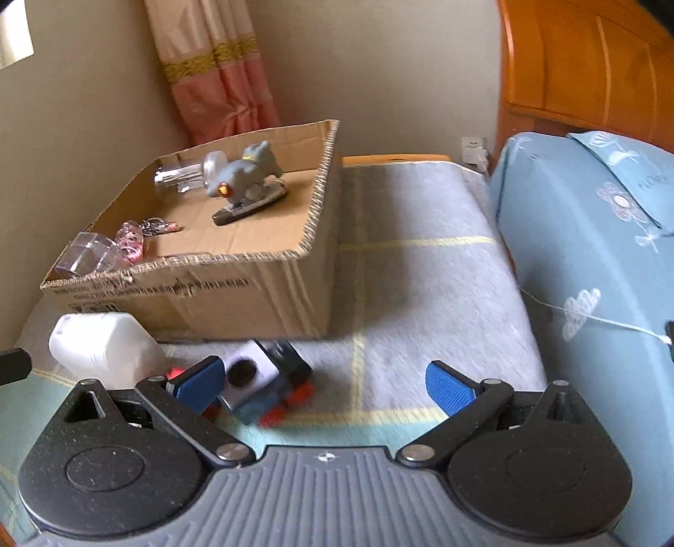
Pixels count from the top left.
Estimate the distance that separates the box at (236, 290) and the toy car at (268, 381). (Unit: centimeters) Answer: Roughly 5.8cm
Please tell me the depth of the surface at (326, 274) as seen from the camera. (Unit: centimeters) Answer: Roughly 20.6cm
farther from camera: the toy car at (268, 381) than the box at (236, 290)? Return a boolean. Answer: False
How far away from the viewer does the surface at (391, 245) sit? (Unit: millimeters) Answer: Roughly 271mm
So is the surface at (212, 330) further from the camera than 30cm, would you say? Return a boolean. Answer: False
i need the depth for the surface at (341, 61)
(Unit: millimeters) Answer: Roughly 788mm
